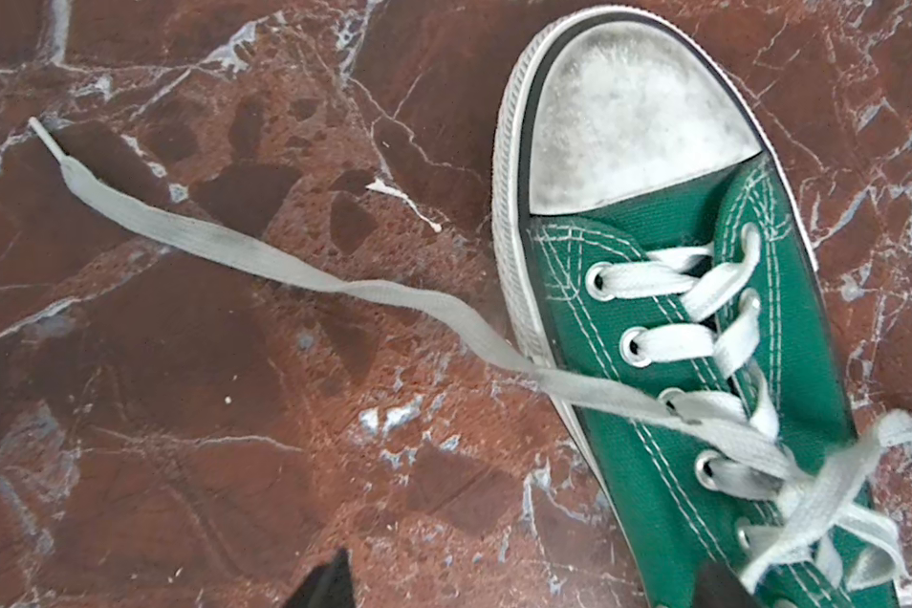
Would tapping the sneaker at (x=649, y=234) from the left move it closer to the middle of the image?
no
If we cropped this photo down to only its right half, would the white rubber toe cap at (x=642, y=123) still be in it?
yes
